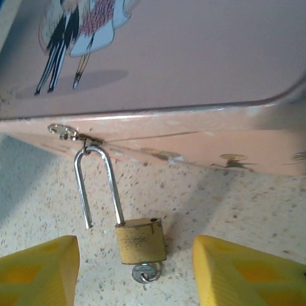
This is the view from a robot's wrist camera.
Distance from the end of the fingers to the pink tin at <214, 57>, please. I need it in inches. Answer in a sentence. The pink tin at <214, 57> sits 2.9 inches from the gripper's fingertips.
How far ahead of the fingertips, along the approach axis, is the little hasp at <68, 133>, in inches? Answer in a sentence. In the pointing direction, the distance still to close between the jaws and the little hasp at <68, 133> is 2.7 inches.
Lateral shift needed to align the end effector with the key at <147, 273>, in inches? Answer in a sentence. The off-center distance of the key at <147, 273> from the gripper centerline is 0.3 inches right.
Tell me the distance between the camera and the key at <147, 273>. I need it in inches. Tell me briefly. The depth of the key at <147, 273> is 6.4 inches.
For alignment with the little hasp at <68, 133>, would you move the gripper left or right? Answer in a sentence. From the hand's current position, the little hasp at <68, 133> is to the left.
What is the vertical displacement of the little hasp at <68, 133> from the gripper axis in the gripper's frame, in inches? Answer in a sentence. The TCP, moving up or down in the tool frame to center on the little hasp at <68, 133>, needs to go 0.8 inches up.
